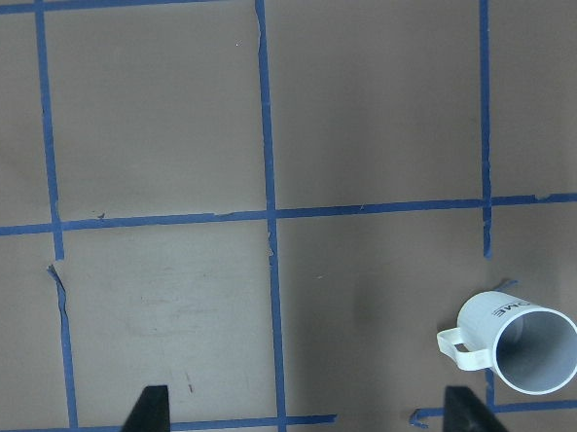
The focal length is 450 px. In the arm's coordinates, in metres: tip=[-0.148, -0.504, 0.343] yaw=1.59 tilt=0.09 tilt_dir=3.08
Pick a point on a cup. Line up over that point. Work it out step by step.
Cup: pixel (522, 340)
Going straight down, the gripper lands at: (280, 279)
Offset right in the picture ≈ 0.267 m
Offset up in the picture ≈ -0.073 m
Picture right, in the arm's axes = (cos(yaw), sin(yaw)) = (cos(1.59), sin(1.59)) = (-0.019, 1.000)
Picture up, in the arm's axes = (-sin(yaw), cos(yaw)) = (-1.000, -0.019)
Move = offset right × picture right + offset up × picture up = 0.267 × (-0.019, 1.000) + (-0.073) × (-1.000, -0.019) = (0.068, 0.268) m
Goal = tip + move = (-0.148, -0.504) + (0.068, 0.268) = (-0.080, -0.236) m
Distance to move = √(0.068² + 0.268²) = 0.276 m
Lined up before moving (within 0.02 m)? 0.276 ≥ 0.02, so no
